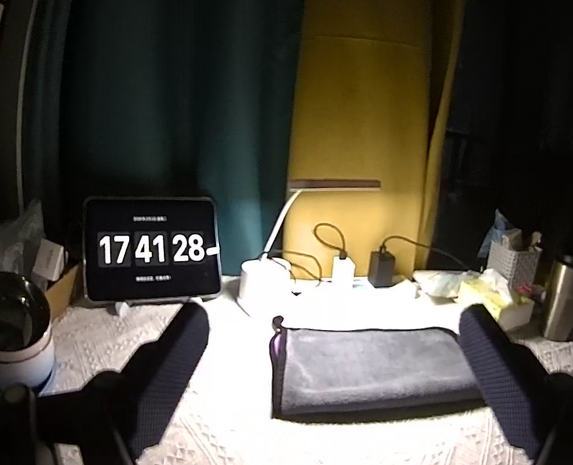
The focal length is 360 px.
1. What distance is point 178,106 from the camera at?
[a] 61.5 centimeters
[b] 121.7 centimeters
a
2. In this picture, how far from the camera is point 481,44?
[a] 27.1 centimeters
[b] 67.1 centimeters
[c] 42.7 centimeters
b
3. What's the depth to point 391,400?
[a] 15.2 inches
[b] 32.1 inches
a
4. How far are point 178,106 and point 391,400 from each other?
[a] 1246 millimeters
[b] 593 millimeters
b
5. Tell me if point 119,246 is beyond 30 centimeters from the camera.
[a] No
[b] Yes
b
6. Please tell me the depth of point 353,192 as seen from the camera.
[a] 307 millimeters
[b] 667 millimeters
b
